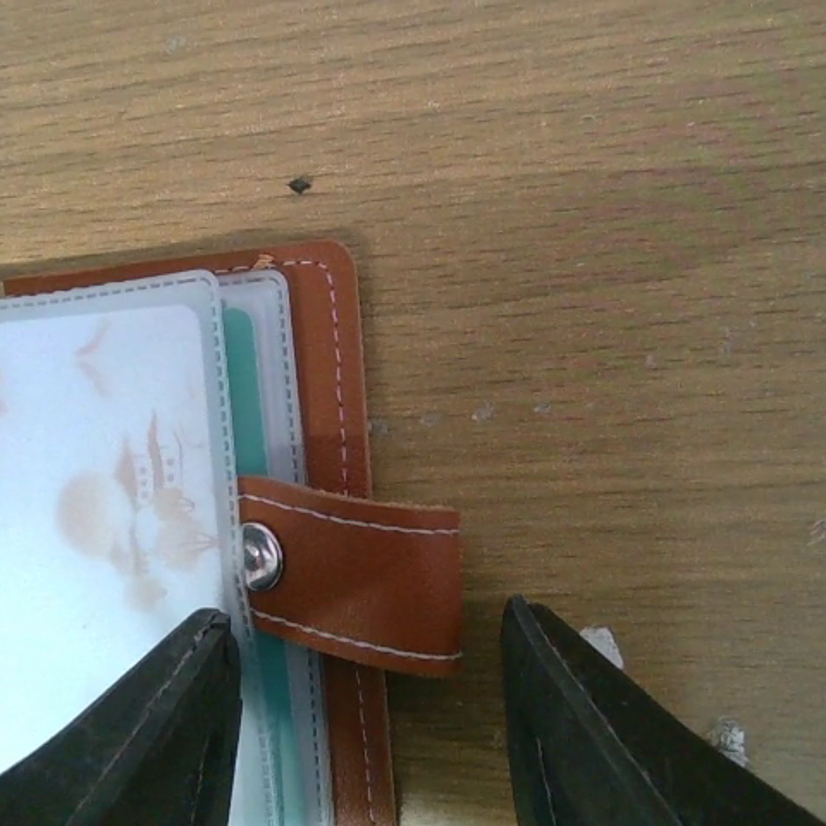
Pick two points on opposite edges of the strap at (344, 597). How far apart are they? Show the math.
Real size ≈ 2.1 cm
Opposite edges: (335, 655), (361, 499)
Size in pixels = sqrt((361 - 335)^2 + (655 - 499)^2) = 158 px
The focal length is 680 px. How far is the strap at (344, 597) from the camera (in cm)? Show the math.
Depth = focal length * real size / size in pixels = 680 * 2.1 / 158 = 9.0 cm
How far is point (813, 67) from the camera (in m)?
0.090
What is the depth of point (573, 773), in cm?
7.2
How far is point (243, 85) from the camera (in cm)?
10.7
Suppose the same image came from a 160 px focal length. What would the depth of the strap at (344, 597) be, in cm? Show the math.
Depth = focal length * real size / size in pixels = 160 * 2.1 / 158 = 2.1 cm
